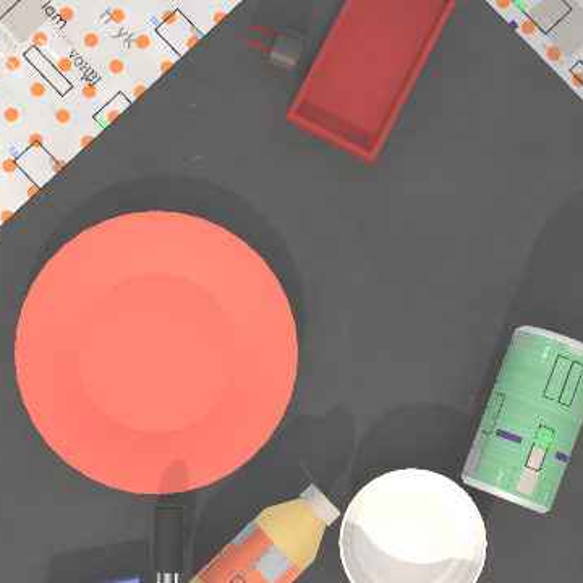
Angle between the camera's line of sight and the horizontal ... 84°
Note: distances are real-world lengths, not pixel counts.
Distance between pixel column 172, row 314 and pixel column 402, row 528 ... 23.2 cm
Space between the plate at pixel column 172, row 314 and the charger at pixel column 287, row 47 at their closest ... 13.0 cm
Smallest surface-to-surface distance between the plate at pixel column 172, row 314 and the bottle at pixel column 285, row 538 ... 3.5 cm
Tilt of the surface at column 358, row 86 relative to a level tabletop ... 0°
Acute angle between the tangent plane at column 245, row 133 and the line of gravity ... 90°
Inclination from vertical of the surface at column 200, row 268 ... 70°
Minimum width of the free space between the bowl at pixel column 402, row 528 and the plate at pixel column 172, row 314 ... 7.5 cm
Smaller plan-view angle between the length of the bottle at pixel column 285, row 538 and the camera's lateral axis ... 44°
